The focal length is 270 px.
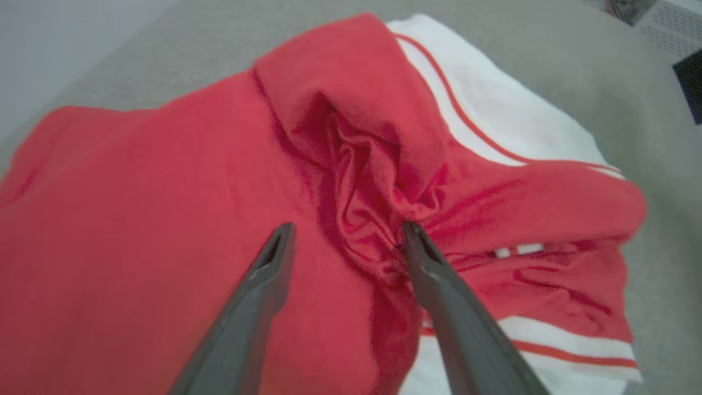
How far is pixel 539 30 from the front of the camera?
0.30m

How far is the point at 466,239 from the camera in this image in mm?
109

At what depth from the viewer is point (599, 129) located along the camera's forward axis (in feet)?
0.76

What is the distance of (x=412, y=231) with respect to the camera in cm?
10.3

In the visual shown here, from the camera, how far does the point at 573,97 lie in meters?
0.25

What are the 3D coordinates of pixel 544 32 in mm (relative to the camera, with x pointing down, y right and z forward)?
(-182, 224, 297)

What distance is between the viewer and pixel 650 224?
0.606 feet

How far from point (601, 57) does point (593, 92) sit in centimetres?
7.3

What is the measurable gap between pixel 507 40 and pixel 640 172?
0.581ft

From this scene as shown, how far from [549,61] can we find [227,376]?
36.4 cm

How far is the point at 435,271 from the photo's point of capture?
0.278 ft

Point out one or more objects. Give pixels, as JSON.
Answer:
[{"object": "red cloth", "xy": [137, 192]}]

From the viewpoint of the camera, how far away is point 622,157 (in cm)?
21.8

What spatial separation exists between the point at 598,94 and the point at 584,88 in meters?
0.01

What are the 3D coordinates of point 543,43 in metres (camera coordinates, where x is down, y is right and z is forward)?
(-0.164, 0.215, 0.287)
